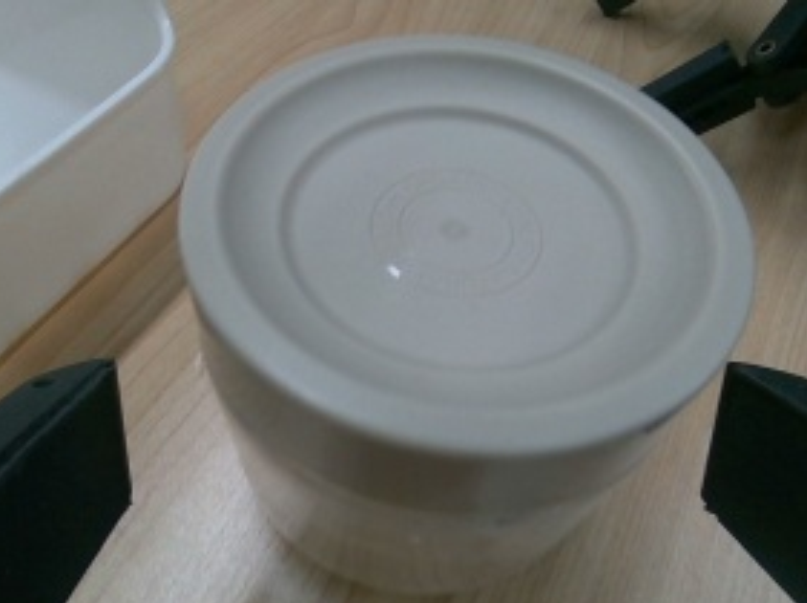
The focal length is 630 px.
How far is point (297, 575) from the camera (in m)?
0.143
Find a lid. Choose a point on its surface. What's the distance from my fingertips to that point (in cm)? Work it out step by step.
Where the fingertips would meet: at (415, 386), depth: about 11.4 cm
Lid: at (466, 234), depth: about 9.2 cm
Ahead = object depth - fingertip depth = 9.2 - 11.4 = -2.2 cm
Right of the fingertips: about 0.6 cm
Down from the fingertips: about -2.4 cm
Distance = sqrt(ahead^2 + right^2 + down^2) = sqrt((-2.2)^2 + 0.6^2 + (-2.4)^2) = 3.3 cm
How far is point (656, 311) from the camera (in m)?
0.082
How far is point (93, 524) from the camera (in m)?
0.080
